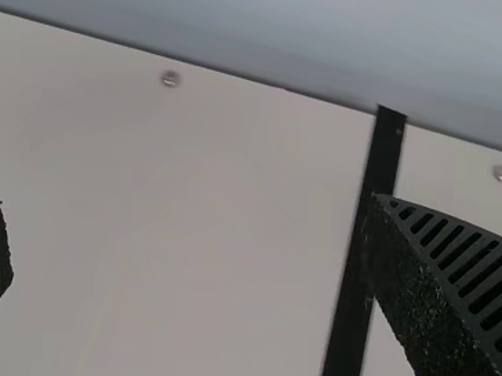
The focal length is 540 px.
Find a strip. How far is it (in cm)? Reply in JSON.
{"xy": [345, 332], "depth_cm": 35.1}
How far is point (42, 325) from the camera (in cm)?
33.7
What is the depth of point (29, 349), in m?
0.33
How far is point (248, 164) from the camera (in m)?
0.39
